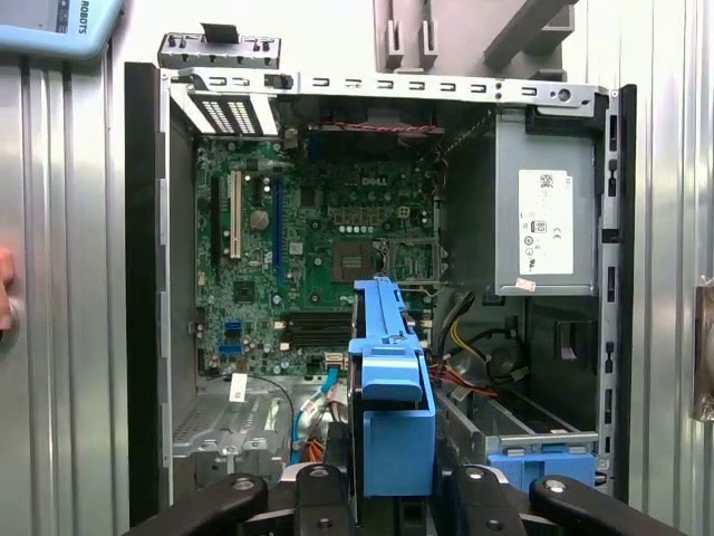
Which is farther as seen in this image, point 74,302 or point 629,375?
point 74,302

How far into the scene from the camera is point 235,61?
332 millimetres

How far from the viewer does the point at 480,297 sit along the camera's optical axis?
0.48m

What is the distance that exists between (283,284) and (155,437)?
19.7 cm

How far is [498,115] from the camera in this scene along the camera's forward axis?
1.064 feet

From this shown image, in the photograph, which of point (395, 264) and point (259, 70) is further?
point (395, 264)

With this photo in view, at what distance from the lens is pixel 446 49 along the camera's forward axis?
0.47 m

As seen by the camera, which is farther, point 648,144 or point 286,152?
point 648,144

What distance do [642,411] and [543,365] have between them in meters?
0.17

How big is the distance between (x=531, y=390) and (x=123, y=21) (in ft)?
1.88

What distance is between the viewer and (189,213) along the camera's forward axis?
1.391 feet

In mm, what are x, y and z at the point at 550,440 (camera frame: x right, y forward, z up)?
(144, 325, -123)

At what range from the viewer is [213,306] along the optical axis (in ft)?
1.47

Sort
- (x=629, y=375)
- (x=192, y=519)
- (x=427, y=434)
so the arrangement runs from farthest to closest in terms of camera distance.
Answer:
(x=629, y=375), (x=427, y=434), (x=192, y=519)

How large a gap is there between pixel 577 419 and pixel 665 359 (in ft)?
0.76

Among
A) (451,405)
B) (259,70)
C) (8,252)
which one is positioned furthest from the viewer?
(8,252)

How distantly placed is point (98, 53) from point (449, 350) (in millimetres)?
463

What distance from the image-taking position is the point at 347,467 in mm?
123

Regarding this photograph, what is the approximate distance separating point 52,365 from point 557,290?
48.8cm

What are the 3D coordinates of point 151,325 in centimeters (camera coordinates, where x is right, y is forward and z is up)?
(-13.6, 29.1, -3.4)

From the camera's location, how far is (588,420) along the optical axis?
1.129ft

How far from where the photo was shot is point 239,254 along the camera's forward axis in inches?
17.03

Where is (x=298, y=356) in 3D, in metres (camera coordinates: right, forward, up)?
(-0.060, 0.453, -0.085)
